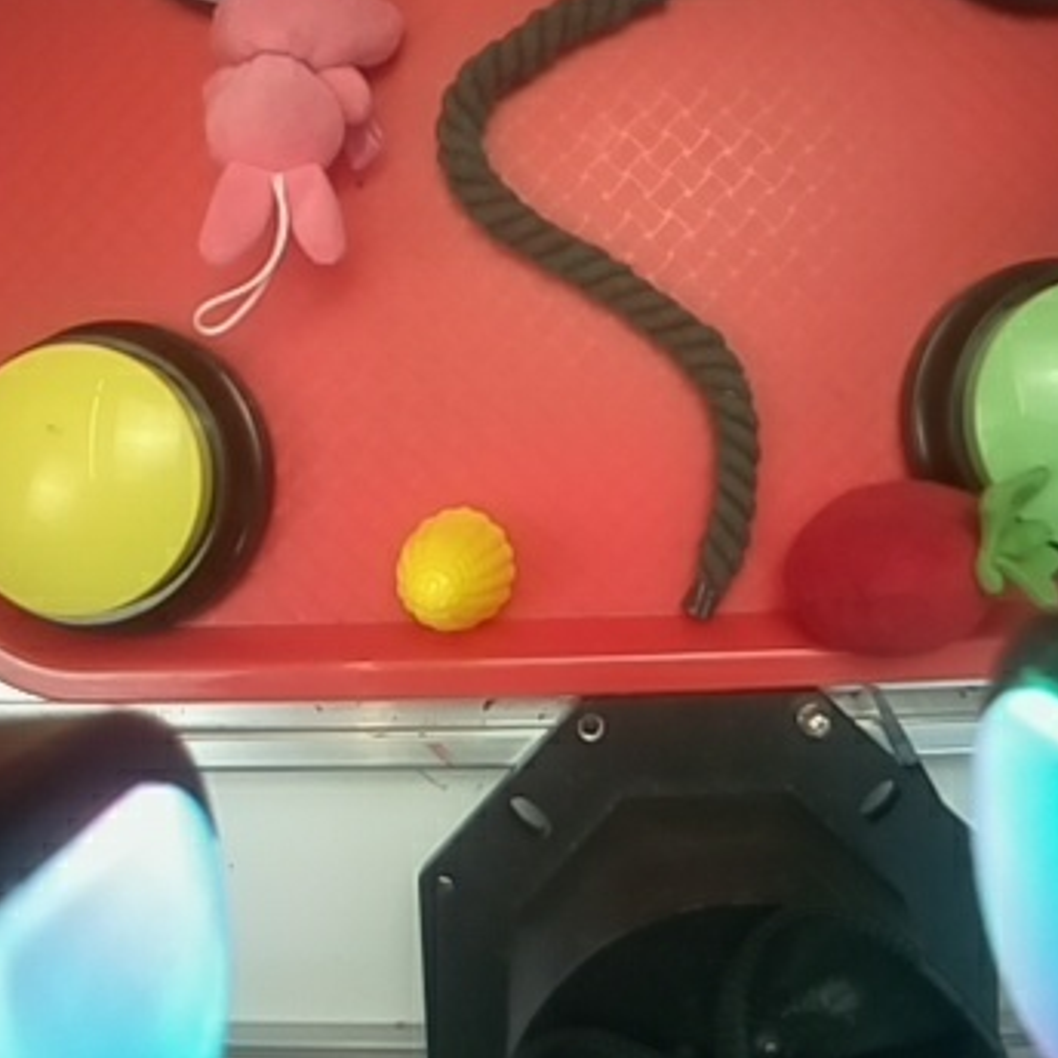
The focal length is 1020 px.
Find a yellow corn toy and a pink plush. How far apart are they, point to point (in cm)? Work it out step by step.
Yellow corn toy: pixel (456, 573), depth ≈ 25.5 cm
Pink plush: pixel (287, 106), depth ≈ 25.6 cm
Offset in the image plane ≈ 12.6 cm
Depth offset = 25.6 - 25.5 = 0.1 cm
Total distance = √(offset in the image plane² + depth offset²) = √(12.6² + 0.1²) = 12.6 cm
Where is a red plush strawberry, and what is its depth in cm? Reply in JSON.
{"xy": [890, 573], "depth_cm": 24.4}
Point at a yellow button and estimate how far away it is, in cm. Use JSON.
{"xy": [72, 478], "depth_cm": 25.0}
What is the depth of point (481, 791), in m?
0.284
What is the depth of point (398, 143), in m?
0.290
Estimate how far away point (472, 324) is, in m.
0.289
